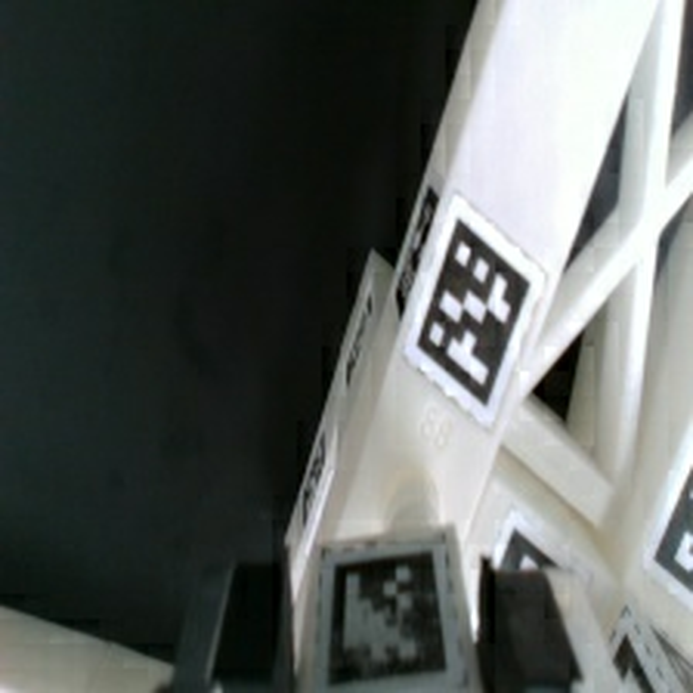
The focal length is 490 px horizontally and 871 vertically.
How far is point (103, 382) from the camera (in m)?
0.227
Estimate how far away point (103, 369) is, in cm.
22.6
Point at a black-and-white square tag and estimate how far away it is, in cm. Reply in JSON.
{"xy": [481, 295], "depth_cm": 12.1}
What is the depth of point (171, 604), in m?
0.244
